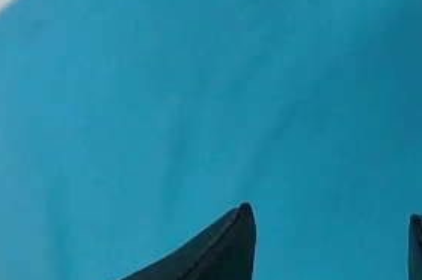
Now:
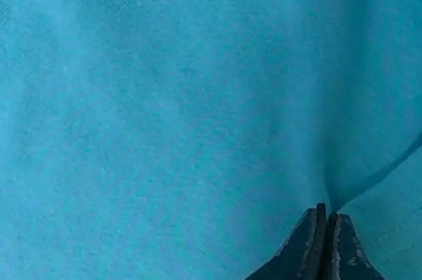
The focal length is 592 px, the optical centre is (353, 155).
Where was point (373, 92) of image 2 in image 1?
out of view
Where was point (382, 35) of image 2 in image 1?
out of view
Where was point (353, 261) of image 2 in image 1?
on the gripper
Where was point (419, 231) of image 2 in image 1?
out of view
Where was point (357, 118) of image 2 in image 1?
out of view
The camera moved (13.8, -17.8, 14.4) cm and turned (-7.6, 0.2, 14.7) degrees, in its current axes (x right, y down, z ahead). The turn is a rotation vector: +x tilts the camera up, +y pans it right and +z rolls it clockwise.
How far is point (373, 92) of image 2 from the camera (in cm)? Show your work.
In image 1: out of view, so can't triangulate
Depth by eye ≈ 15.5 cm
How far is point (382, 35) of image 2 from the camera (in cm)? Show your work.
In image 1: out of view, so can't triangulate
Depth by eye ≈ 15.3 cm
